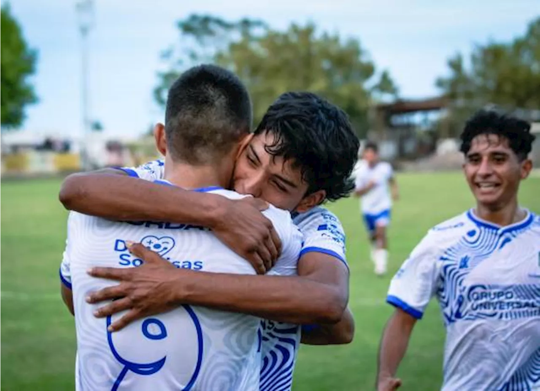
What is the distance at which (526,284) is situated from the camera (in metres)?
3.96

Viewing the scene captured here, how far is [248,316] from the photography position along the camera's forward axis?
7.81ft

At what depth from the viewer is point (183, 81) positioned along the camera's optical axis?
2.49m

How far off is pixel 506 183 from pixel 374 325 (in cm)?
528

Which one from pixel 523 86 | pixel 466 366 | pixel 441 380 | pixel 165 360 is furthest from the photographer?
pixel 523 86

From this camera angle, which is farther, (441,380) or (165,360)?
(441,380)

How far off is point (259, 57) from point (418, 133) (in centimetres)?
1719

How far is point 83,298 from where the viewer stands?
2.36 m

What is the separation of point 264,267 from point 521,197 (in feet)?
85.3

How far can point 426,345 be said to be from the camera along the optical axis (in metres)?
8.33

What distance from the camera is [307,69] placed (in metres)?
64.3

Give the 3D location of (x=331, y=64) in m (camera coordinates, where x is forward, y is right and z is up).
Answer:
(64.69, 4.87, 10.32)

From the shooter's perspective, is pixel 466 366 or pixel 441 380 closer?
pixel 466 366

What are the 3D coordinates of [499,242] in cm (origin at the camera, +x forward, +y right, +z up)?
(407, 114, -23)

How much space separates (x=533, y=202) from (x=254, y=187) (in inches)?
947

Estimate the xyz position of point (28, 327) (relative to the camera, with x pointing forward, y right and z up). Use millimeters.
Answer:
(9188, -2697, -1475)

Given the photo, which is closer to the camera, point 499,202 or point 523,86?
point 499,202

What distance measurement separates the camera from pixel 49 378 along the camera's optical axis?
701 cm

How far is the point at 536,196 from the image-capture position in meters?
27.4

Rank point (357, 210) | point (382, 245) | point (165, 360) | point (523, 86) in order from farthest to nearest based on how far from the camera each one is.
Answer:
point (523, 86)
point (357, 210)
point (382, 245)
point (165, 360)

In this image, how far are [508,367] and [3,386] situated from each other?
14.6ft

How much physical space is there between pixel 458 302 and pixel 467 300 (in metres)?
0.05

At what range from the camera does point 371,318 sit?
960 cm
